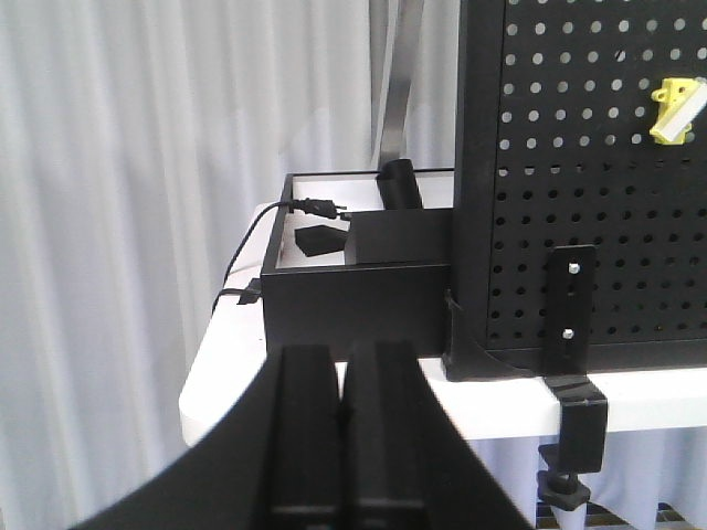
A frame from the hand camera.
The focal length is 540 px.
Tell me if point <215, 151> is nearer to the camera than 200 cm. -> yes
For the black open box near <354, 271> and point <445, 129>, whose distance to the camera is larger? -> point <445, 129>
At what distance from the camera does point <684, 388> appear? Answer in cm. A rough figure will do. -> approximately 36 cm
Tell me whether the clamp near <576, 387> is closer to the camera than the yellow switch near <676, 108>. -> no
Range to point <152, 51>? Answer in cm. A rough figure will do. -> approximately 101 cm
